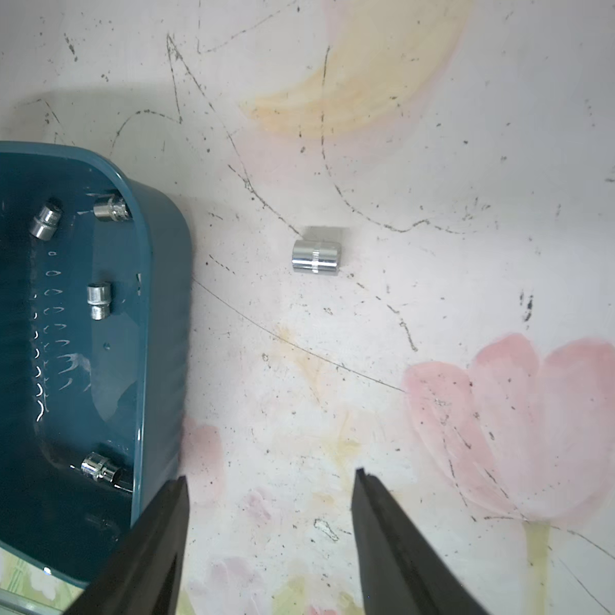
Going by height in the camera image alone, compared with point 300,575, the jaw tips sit higher.
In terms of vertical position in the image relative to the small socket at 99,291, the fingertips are further down.
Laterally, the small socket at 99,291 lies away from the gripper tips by 0.122m left.
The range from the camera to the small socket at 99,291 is 0.249m.
